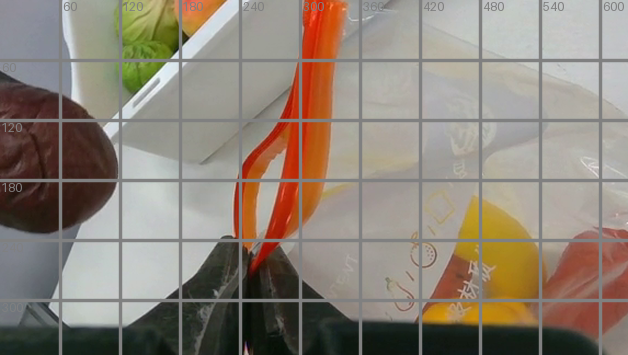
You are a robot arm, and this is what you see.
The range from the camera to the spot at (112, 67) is 566 mm.
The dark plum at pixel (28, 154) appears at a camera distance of 155 mm.
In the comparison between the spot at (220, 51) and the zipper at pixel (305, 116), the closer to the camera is the zipper at pixel (305, 116).
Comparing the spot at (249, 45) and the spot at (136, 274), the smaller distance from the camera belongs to the spot at (249, 45).
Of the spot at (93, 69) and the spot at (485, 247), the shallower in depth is the spot at (485, 247).
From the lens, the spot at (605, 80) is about 357 mm away.
